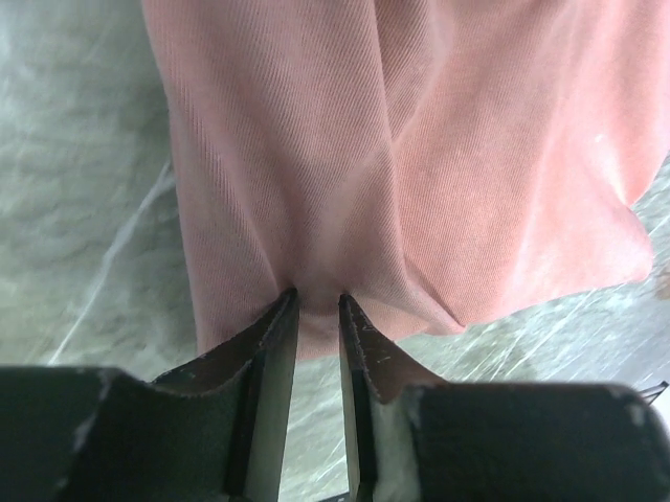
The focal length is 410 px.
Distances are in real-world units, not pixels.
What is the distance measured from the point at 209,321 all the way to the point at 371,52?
3.56 inches

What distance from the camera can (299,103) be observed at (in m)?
0.10

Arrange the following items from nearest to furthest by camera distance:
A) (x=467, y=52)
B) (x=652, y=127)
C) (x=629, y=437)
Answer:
(x=629, y=437) → (x=467, y=52) → (x=652, y=127)

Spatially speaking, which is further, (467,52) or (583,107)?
(583,107)

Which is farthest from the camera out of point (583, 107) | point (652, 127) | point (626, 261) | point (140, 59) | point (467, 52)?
point (626, 261)

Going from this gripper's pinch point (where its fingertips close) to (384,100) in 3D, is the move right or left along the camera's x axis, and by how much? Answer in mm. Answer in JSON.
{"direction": "right", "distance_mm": 19}

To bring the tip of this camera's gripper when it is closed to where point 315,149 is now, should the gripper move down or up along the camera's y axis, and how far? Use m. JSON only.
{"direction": "up", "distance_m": 0.044}

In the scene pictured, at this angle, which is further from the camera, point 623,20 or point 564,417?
point 623,20

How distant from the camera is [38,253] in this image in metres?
0.10

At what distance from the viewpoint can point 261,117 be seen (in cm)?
10.0

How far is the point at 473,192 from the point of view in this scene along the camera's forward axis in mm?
136

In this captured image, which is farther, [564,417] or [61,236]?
[61,236]

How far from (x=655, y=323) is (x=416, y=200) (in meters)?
0.42

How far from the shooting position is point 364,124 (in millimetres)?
104

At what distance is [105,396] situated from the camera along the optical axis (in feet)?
0.12

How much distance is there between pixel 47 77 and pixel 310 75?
0.06 m

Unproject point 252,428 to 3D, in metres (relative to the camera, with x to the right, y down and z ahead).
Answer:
(-0.017, 0.036, 0.084)

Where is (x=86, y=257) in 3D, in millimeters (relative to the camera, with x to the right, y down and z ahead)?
(-67, 1, 111)

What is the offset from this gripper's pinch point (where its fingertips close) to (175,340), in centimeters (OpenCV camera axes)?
(-4.9, 1.2, -0.8)

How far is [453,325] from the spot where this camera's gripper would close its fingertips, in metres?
0.06

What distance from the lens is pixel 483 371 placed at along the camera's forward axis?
278 millimetres

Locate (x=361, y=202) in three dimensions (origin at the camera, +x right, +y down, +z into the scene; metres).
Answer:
(0.008, -0.015, 0.119)

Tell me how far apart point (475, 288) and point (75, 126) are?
0.14 metres

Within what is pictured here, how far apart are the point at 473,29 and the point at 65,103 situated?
0.337 ft

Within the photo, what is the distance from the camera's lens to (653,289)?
347mm

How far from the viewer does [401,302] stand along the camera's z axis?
0.14 metres

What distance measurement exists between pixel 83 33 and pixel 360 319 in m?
0.09
